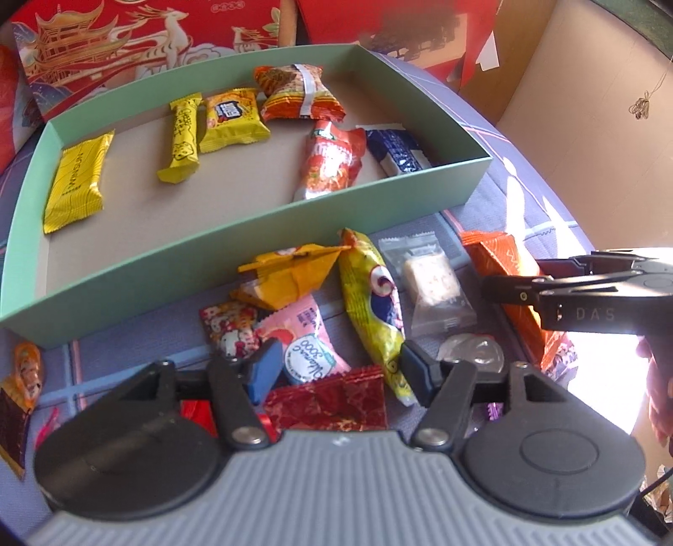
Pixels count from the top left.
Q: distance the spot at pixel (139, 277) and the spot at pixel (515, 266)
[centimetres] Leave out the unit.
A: 24.8
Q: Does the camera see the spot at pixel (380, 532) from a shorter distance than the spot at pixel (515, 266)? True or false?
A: true
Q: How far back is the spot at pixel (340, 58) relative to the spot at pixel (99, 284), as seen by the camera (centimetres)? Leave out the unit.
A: 18.9
